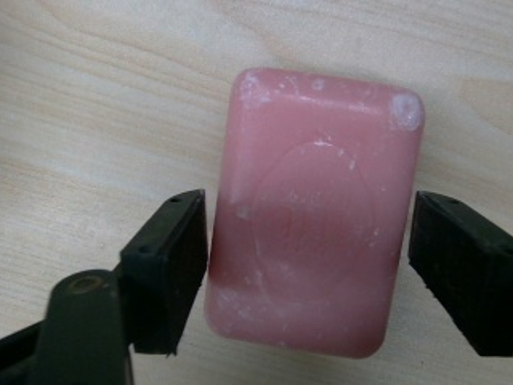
[request] will need to grip the pink soap bar, how wide is it
[reply] Somewhere near 43 mm.
